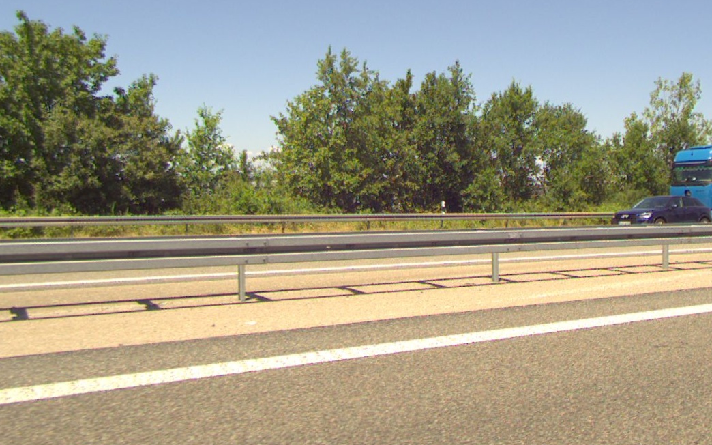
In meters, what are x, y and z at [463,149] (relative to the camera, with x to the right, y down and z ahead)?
(6.65, -4.29, 40.93)

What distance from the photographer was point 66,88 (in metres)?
27.1

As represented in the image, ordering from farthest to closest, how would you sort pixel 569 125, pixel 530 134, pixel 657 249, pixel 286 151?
pixel 569 125 → pixel 530 134 → pixel 286 151 → pixel 657 249

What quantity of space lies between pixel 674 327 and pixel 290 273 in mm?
5322

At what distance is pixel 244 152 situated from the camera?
118 feet

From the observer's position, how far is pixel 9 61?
87.3 feet

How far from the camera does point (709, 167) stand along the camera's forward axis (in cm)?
3433

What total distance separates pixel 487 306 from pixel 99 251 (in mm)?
4241

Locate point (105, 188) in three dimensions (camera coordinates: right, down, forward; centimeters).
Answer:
(-1044, -142, 2832)

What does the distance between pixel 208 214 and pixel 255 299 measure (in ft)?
63.0

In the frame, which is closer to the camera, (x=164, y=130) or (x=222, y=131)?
(x=164, y=130)

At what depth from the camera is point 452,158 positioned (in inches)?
1438

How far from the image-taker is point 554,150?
41451mm

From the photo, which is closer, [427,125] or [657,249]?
[657,249]

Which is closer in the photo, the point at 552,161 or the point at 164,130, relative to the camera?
the point at 164,130

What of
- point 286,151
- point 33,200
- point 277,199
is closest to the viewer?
point 33,200

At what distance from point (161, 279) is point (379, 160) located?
28568 mm

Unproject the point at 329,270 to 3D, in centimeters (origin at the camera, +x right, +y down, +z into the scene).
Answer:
(-41, 70, 1044)

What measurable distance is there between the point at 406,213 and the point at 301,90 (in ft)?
29.4

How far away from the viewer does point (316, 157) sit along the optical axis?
3386 centimetres

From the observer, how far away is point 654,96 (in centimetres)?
4905

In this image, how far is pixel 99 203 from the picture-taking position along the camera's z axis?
1106 inches

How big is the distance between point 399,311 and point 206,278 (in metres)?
3.32
